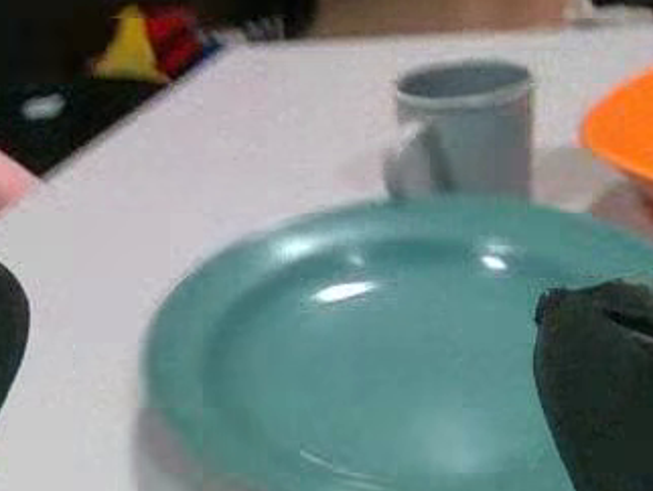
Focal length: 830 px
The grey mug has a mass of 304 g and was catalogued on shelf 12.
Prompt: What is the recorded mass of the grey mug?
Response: 304 g.

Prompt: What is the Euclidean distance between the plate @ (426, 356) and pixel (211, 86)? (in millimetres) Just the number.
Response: 516

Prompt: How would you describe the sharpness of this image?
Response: Rather soft and blurry.

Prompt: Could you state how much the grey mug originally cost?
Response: The purchase price of the mug cannot be determined from the photo.

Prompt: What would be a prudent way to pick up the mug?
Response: It should be grasped gently by its handle or around its body and kept upright in case it contains anything.

